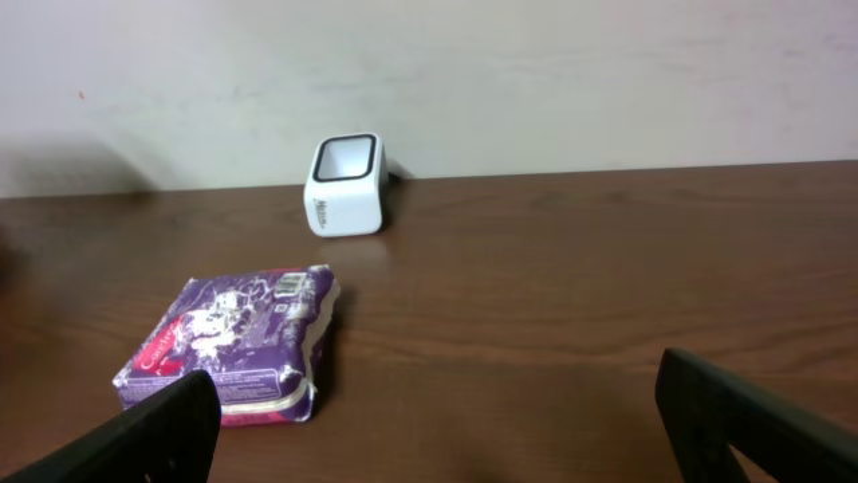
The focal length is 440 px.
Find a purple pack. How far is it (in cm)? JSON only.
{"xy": [243, 326], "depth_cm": 30.0}
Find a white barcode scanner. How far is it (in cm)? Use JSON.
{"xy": [346, 180], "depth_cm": 49.5}
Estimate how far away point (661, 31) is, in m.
0.484
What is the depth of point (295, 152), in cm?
65.3
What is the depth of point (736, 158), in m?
0.539
